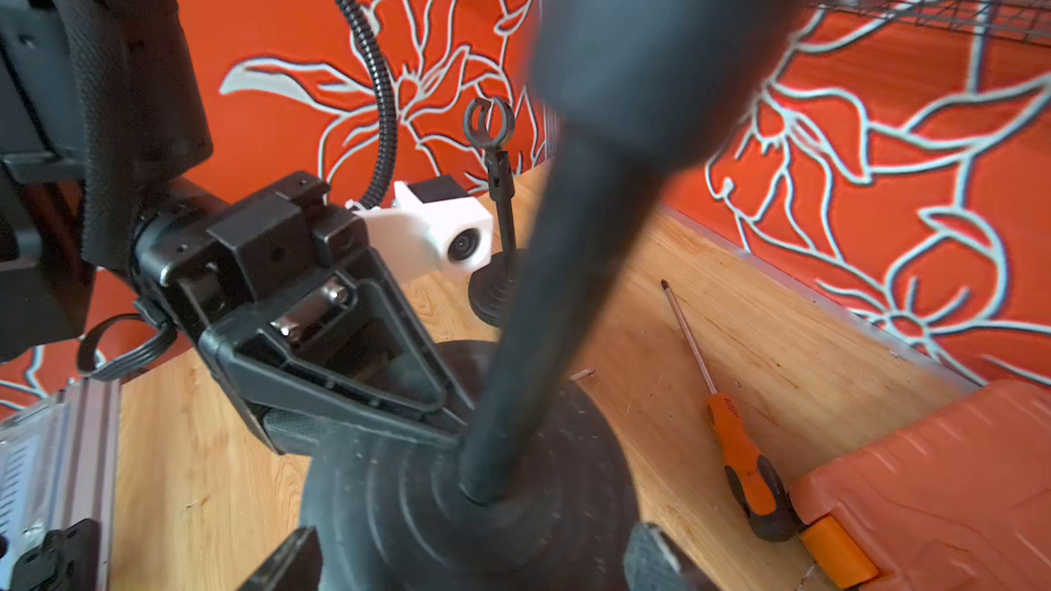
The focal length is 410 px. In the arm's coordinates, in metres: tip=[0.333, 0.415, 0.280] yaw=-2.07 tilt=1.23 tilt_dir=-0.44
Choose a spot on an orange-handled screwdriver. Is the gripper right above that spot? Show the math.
Orange-handled screwdriver: pixel (739, 458)
Where the gripper would land: (492, 578)
Error right in the picture ≈ 0.172 m
Error up in the picture ≈ 0.118 m
Picture right, in the arm's axes = (cos(yaw), sin(yaw)) = (cos(-2.07), sin(-2.07)) = (-0.479, -0.878)
Picture up, in the arm's axes = (-sin(yaw), cos(yaw)) = (0.878, -0.479)
Move = error right · picture right + error up · picture up = 0.172 · (-0.479, -0.878) + 0.118 · (0.878, -0.479) = (0.021, -0.208) m
Target = tip + move = (0.333, 0.415) + (0.021, -0.208) = (0.354, 0.207) m
Length of the move = √(0.021² + (-0.208)²) = 0.209 m
Lined up (within 0.02 m)? 0.209 ≥ 0.02, so no
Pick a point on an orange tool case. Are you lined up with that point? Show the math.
Orange tool case: pixel (946, 516)
Where the gripper would land: (492, 578)
Error right in the picture ≈ 0.262 m
Error up in the picture ≈ 0.064 m
Picture right, in the arm's axes = (cos(yaw), sin(yaw)) = (cos(-2.07), sin(-2.07)) = (-0.479, -0.878)
Picture up, in the arm's axes = (-sin(yaw), cos(yaw)) = (0.878, -0.479)
Move = error right · picture right + error up · picture up = 0.262 · (-0.479, -0.878) + 0.064 · (0.878, -0.479) = (-0.069, -0.261) m
Target = tip + move = (0.333, 0.415) + (-0.069, -0.261) = (0.264, 0.154) m
Length of the move = √((-0.069)² + (-0.261)²) = 0.270 m
Lined up (within 0.02 m)? 0.270 ≥ 0.02, so no
